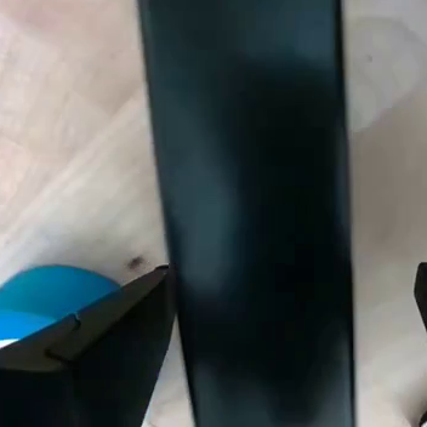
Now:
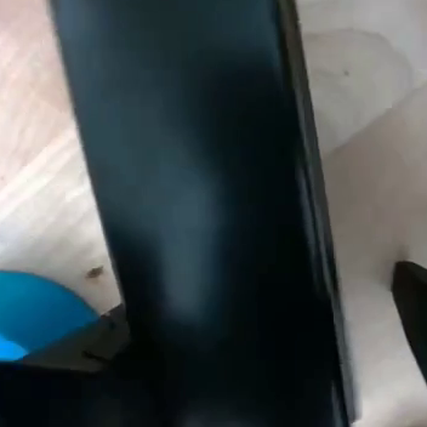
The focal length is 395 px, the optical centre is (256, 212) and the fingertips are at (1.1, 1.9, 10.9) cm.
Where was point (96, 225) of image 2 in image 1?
[140, 215]
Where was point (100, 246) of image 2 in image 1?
[143, 236]
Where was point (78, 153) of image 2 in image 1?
[129, 146]
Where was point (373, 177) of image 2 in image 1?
[393, 155]
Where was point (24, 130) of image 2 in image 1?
[67, 128]
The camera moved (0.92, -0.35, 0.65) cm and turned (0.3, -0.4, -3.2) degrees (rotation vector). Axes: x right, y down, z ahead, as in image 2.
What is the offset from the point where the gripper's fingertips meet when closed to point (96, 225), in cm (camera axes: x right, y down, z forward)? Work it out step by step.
Same point in image 1: (140, 215)
Lens distortion: small
Corrected for the turn = (140, 215) rotated by (-0.3, 0.4, 3.2) degrees = (143, 211)
Parallax in x = 143 - 96 = 47 px
Pixels from centre = 143 - 256 = -113 px
Depth = (focal length × move right - pixels from centre × move ahead) / parallax = (395 × 0.92 - (-113) × 0.65) / 47 = (363.4 - (-73.45)) / 47 = 436.85 / 47 = 9.3 cm
Right of the camera = (x - centre x) × depth / focal length = (96 - 256) × 9.3 / 395 = -3.8 cm
Down from the camera = (y - centre y) × depth / focal length = (225 - 212) × 9.3 / 395 = 0.3 cm
From the fingertips = (right, down, depth) - fingertips = (-3.8, 0.3, 9.3) - (1.1, 1.9, 10.9) = (-4.9, -1.6, -1.6) cm
Between the fingers? no
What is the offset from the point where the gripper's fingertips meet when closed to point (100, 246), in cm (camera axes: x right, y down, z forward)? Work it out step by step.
Same point in image 1: (143, 236)
Lens distortion: small
Corrected for the turn = (143, 236) rotated by (-0.3, 0.4, 3.2) degrees = (145, 232)
Parallax in x = 145 - 100 = 45 px
Pixels from centre = 145 - 256 = -111 px
Depth = (focal length × move right - pixels from centre × move ahead) / parallax = (395 × 0.92 - (-111) × 0.65) / 45 = (363.4 - (-72.15)) / 45 = 435.55 / 45 = 9.7 cm
Right of the camera = (x - centre x) × depth / focal length = (100 - 256) × 9.7 / 395 = -3.8 cm
Down from the camera = (y - centre y) × depth / focal length = (246 - 212) × 9.7 / 395 = 0.8 cm
From the fingertips = (right, down, depth) - fingertips = (-3.8, 0.8, 9.7) - (1.1, 1.9, 10.9) = (-4.9, -1.1, -1.2) cm
Between the fingers? maybe
